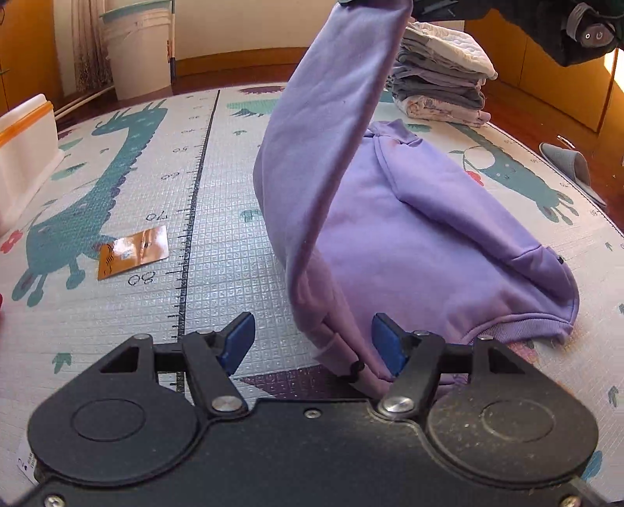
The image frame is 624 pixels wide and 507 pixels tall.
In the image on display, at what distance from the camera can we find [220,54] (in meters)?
1.236

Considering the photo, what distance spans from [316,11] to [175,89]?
878 mm

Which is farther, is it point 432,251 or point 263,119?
point 263,119

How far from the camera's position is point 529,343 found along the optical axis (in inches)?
7.83

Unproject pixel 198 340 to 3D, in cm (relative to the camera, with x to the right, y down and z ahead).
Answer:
(-3.9, 3.1, 9.1)

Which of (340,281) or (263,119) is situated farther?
(263,119)

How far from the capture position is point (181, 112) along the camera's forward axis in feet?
2.112

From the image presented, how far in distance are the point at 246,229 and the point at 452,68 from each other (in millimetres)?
616

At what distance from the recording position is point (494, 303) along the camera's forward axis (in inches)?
8.54

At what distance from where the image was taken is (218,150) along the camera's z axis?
450 millimetres

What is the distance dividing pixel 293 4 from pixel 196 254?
155.7cm

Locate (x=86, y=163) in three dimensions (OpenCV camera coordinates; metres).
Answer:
(-0.474, -0.182, 0.450)

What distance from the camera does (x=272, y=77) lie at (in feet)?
3.249

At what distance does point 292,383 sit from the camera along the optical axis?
0.185 meters

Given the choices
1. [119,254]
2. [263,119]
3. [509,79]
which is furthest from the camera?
[509,79]

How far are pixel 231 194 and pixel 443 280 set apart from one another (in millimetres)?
262

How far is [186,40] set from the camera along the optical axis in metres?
1.124

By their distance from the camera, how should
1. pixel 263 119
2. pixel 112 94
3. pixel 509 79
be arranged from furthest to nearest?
pixel 509 79 > pixel 112 94 > pixel 263 119

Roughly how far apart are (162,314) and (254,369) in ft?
0.311

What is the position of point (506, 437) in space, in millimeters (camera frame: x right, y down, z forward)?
(41, 40, 42)

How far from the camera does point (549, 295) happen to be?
22.4cm

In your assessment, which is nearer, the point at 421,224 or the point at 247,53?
the point at 421,224

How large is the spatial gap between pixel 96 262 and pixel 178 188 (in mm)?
154
